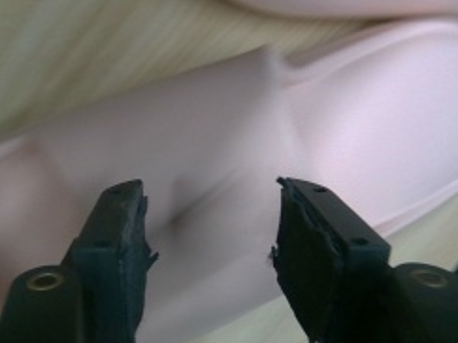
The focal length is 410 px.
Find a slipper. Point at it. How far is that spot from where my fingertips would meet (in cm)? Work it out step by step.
Where the fingertips would meet: pixel (204, 206), depth ≈ 10.8 cm
Slipper: pixel (376, 115), depth ≈ 20.5 cm
Forward = object depth − fingertip depth = 20.5 − 10.8 = 9.7 cm
Right of the fingertips ≈ 9.0 cm
Down from the fingertips ≈ -5.0 cm
Distance = √(forward² + right² + down²) = √(9.7² + 9.0² + (-5.0)²) = 14.1 cm
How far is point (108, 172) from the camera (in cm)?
17.9
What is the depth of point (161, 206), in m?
0.184
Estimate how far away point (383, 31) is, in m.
0.203
